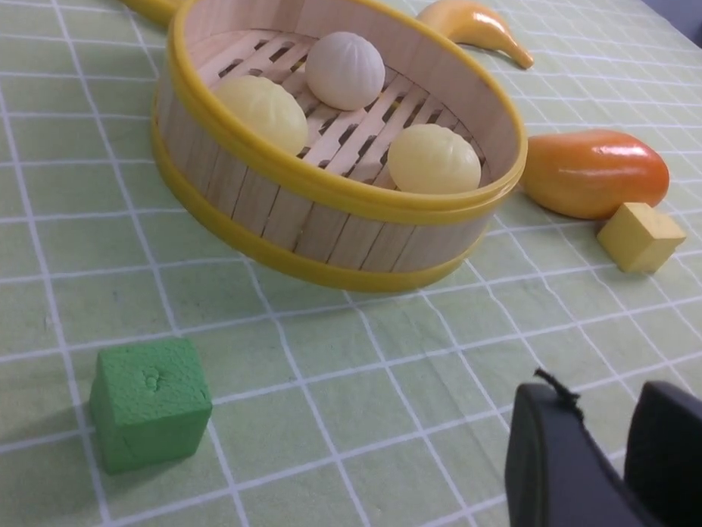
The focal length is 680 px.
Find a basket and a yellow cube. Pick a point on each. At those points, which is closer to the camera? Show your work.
Basket: pixel (310, 209), depth ≈ 33.0 cm
Yellow cube: pixel (640, 237), depth ≈ 45.0 cm
Depths: 33.0 < 45.0
Answer: basket
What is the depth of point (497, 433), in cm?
33.3
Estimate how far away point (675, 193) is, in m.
0.579
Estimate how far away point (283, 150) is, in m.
0.322
